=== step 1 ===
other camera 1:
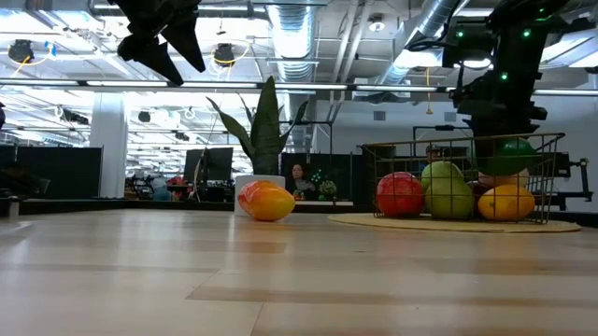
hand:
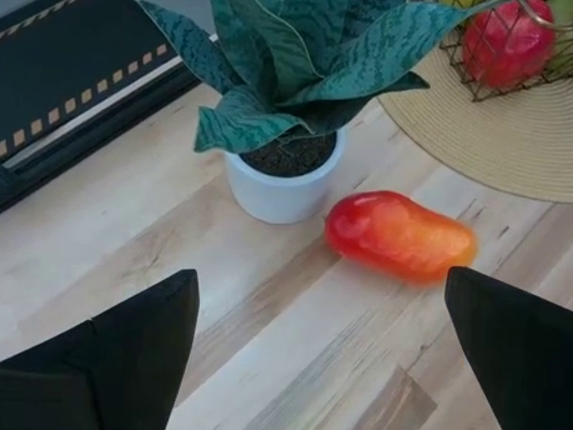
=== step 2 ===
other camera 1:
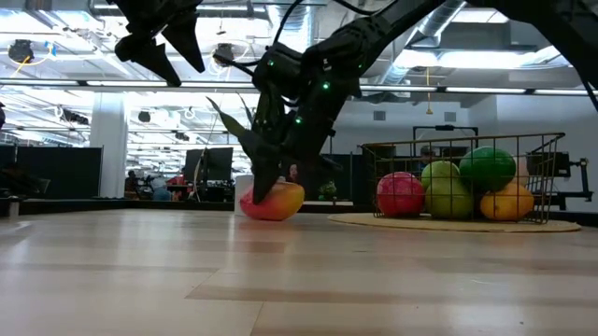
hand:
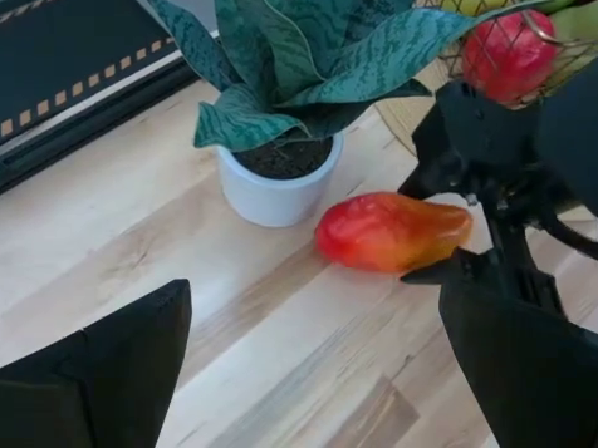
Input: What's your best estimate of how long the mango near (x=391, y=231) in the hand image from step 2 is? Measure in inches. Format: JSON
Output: {"value_in": 4.4}
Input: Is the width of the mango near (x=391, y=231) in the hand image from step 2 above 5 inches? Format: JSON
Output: {"value": false}
